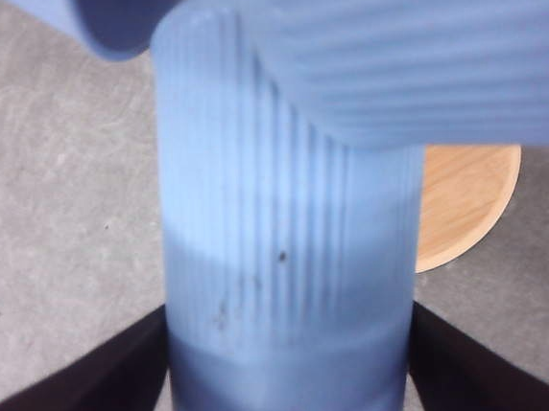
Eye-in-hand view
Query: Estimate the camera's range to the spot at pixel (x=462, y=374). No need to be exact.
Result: 3 inches
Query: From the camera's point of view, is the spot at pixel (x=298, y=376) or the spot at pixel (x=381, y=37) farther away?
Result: The spot at pixel (x=298, y=376)
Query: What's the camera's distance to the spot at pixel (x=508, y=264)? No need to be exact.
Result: 9 inches
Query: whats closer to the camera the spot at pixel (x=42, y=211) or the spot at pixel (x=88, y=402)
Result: The spot at pixel (x=88, y=402)
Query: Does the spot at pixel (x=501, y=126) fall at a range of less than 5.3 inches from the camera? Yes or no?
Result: Yes
